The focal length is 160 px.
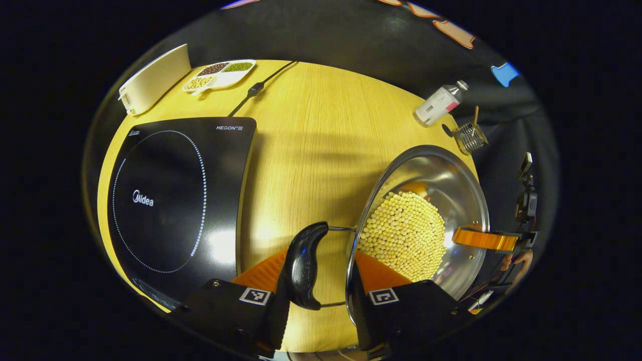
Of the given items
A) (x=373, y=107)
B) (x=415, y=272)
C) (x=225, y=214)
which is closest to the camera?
(x=225, y=214)

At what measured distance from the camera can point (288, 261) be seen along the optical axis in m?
0.102

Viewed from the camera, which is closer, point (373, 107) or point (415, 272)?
point (415, 272)

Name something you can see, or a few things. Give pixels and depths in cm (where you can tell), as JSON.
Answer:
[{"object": "wire basket", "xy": [469, 137]}, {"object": "black induction cooktop", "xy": [170, 200]}, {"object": "bottle", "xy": [438, 104], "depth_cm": 24.2}, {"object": "white box", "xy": [152, 80]}, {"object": "steel pot", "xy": [442, 173], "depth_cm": 17.2}]

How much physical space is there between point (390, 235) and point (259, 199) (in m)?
0.165

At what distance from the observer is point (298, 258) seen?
0.100 m

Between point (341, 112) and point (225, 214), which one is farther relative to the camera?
point (341, 112)

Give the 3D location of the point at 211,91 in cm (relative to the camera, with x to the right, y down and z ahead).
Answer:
(-22.7, -21.3, 21.6)

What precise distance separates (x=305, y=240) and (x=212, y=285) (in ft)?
0.247

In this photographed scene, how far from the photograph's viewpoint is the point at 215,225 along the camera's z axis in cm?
12.1

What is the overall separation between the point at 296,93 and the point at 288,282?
322 millimetres

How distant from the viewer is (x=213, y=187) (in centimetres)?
13.0

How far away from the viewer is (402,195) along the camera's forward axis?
19.0cm

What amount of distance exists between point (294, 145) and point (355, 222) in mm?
149

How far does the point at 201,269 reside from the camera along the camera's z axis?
0.331ft

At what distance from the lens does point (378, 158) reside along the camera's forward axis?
25.2 centimetres

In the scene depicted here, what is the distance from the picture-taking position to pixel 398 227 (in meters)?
0.172

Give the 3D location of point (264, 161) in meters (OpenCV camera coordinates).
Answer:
(-0.079, -0.033, 0.203)
